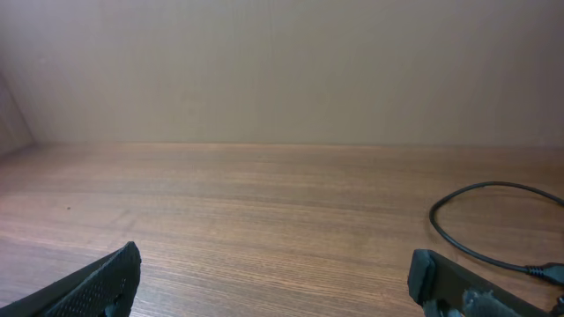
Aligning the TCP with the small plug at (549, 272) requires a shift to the right.
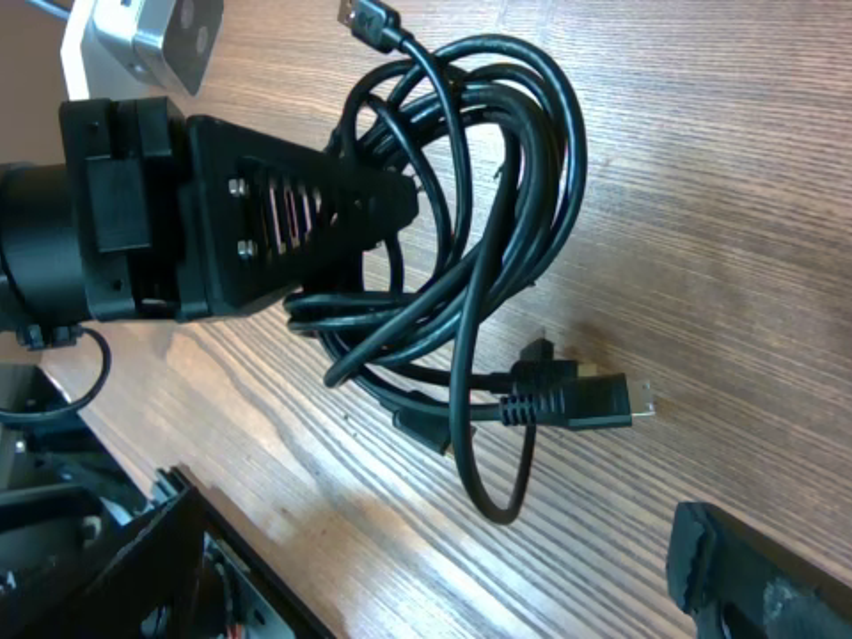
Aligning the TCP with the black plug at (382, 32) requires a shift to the left.
